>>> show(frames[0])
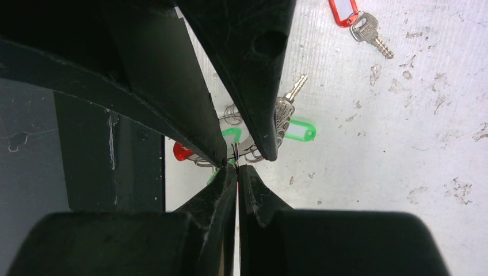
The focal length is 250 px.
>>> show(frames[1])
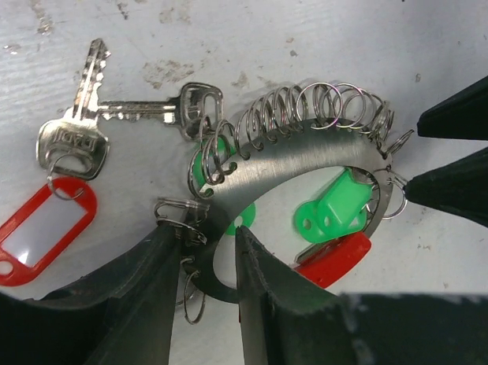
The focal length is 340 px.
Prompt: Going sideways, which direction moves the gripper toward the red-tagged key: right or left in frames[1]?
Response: left

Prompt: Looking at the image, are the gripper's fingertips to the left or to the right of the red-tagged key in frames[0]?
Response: left

